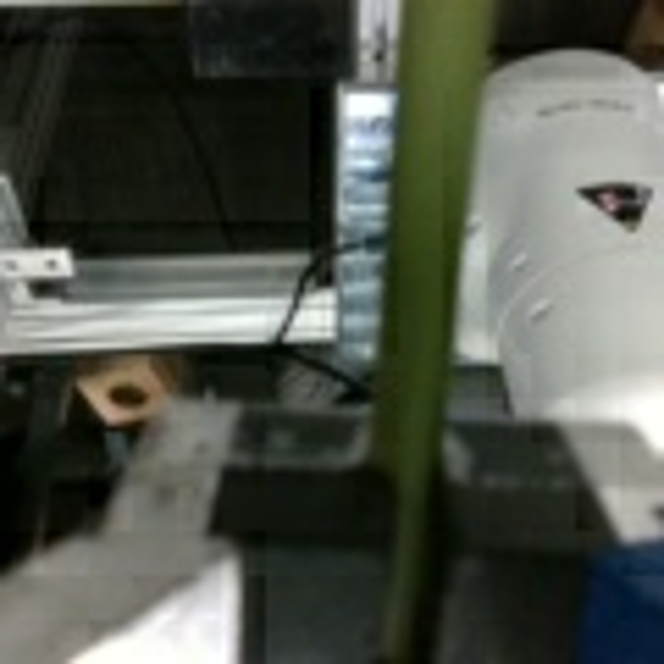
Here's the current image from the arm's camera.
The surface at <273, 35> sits 0.35 metres from the camera.
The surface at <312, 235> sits 1.24 metres from the camera.
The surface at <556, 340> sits 0.37 metres from the camera.
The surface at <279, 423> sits 0.07 metres from the camera.
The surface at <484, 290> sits 0.47 metres from the camera.
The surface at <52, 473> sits 1.27 metres from the camera.
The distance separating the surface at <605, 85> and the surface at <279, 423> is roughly 0.44 metres.
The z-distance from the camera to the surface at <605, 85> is 0.46 metres.
